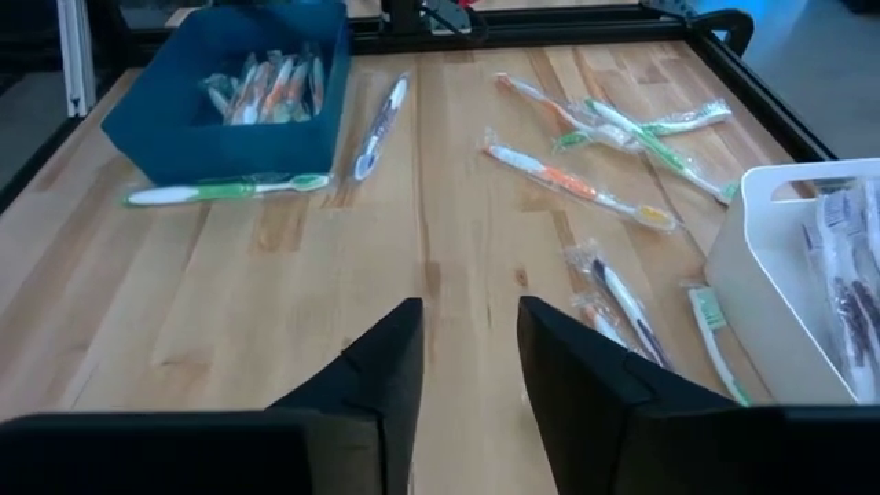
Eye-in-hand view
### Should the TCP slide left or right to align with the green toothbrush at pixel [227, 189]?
left

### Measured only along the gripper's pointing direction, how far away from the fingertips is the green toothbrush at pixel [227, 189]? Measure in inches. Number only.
11.6

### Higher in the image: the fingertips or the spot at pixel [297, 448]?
the fingertips

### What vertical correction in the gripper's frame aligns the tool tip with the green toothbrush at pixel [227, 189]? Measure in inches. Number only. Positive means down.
1.5

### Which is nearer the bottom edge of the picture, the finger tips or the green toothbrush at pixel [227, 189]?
the finger tips

